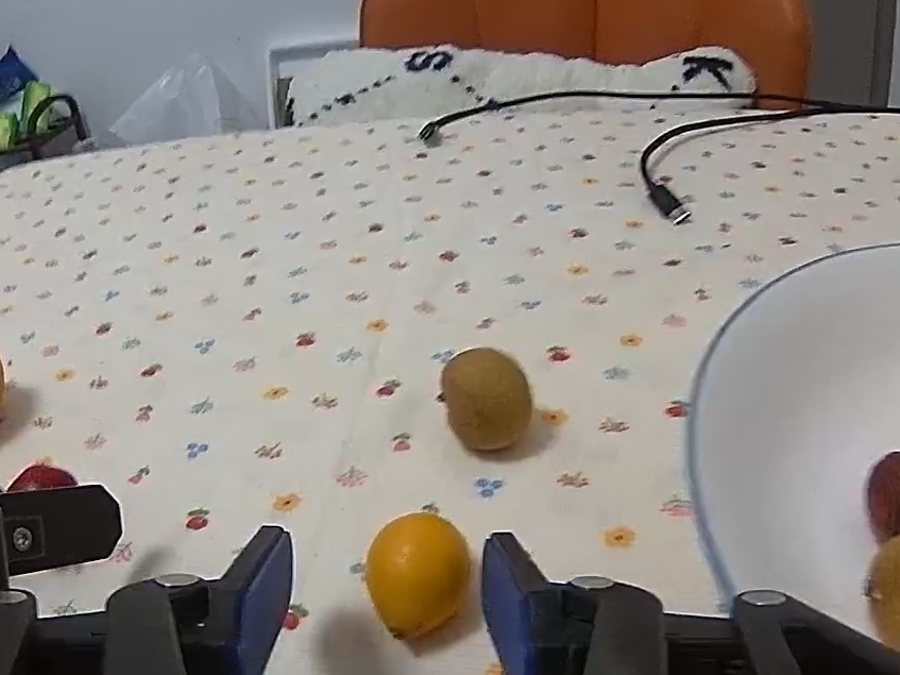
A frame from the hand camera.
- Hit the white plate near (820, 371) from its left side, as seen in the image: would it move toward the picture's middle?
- no
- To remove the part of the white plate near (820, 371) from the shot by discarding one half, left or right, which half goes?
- right
